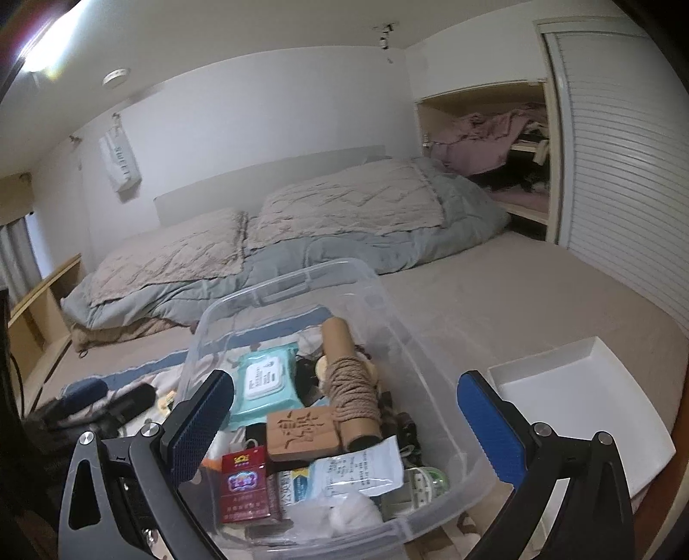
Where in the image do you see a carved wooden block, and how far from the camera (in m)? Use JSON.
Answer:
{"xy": [301, 435], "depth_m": 0.254}

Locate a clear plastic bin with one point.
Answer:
(431, 371)

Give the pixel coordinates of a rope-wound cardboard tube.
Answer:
[348, 387]

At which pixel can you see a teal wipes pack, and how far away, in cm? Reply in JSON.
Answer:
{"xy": [263, 383], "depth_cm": 33.4}

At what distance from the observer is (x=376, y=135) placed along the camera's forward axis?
3.849ft

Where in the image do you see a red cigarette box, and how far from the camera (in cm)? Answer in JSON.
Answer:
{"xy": [245, 486], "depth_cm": 19.7}

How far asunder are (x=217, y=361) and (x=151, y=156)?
1049mm

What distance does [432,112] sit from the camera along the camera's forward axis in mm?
1157

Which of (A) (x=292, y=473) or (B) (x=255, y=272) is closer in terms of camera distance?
(A) (x=292, y=473)

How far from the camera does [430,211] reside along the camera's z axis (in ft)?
2.828

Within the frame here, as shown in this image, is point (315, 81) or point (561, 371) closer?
point (561, 371)

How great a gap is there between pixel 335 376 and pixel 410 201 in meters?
0.753

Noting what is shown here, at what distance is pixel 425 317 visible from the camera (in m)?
0.605

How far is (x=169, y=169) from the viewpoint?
0.915m

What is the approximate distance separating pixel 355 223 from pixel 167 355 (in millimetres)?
719

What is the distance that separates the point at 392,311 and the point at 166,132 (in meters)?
1.280

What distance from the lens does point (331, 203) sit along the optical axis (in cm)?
87.8

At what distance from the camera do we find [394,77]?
103.7 cm

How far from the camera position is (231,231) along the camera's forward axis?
0.828 m

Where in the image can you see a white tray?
(572, 413)

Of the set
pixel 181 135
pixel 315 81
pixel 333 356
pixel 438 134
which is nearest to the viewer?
pixel 333 356

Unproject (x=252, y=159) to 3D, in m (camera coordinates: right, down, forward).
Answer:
(-0.429, -0.627, 1.043)

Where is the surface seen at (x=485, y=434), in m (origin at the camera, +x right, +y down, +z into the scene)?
(0.050, 0.050, 0.078)
